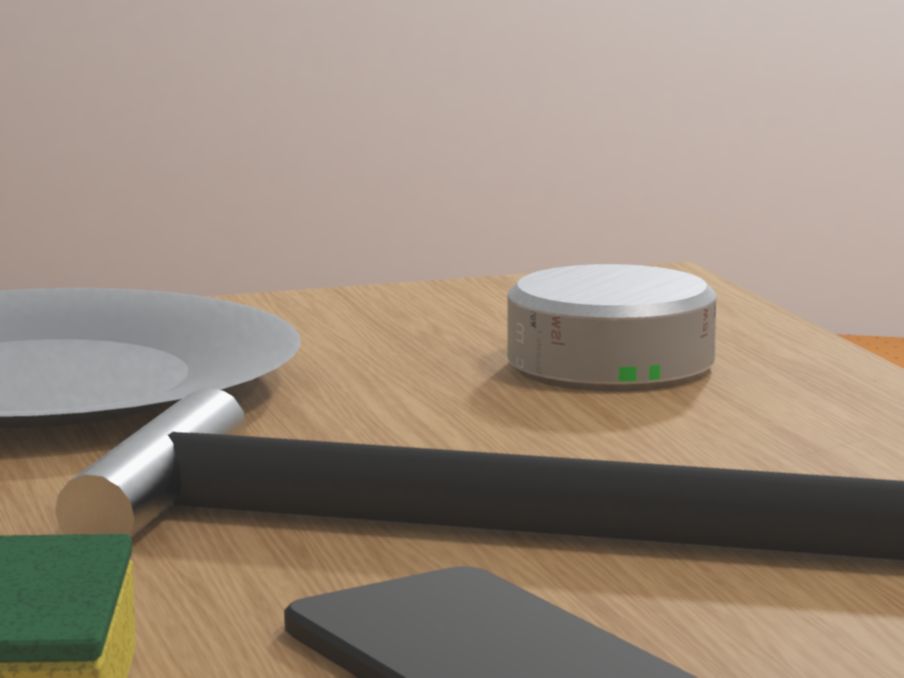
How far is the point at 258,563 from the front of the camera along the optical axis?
79.6 centimetres

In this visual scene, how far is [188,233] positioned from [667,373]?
3.29 meters

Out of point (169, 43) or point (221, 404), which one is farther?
point (169, 43)

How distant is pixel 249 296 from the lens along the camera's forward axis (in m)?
1.17

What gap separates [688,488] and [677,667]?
123 millimetres

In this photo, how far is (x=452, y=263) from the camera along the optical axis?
4.15m

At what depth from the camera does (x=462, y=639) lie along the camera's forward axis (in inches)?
27.77

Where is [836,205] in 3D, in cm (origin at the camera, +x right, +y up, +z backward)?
(60.7, 21.1, -398.0)

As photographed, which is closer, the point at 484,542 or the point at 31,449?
the point at 484,542

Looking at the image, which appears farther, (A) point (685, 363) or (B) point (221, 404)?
(A) point (685, 363)

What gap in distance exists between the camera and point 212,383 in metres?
0.96

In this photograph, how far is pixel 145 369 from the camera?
40.10 inches

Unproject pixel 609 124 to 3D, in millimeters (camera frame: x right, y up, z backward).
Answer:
(253, 343, -4033)

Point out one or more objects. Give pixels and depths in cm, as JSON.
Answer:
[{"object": "can", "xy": [611, 327], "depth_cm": 98.8}]

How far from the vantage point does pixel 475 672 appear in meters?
0.68

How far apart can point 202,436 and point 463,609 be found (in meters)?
0.15

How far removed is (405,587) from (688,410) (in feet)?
0.82

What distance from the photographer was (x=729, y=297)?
116.0cm
